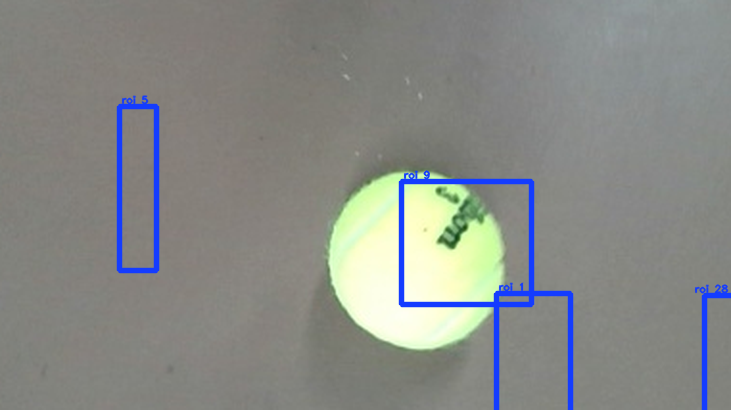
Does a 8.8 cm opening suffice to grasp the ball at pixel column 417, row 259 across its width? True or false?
true
